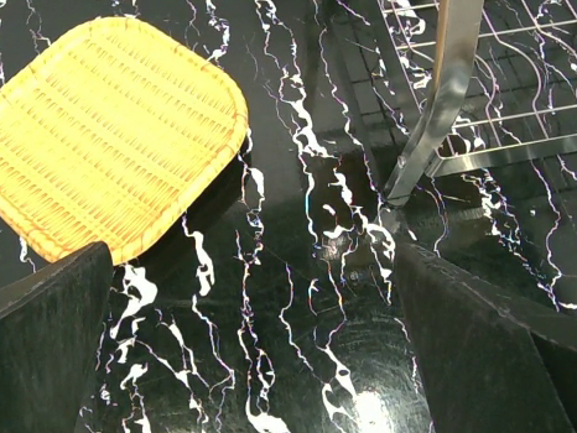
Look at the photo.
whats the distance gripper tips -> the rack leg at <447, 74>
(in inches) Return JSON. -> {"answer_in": 6.8}
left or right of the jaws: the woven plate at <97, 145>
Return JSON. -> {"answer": "left"}
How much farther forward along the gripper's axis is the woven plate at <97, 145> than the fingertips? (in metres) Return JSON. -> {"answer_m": 0.210}
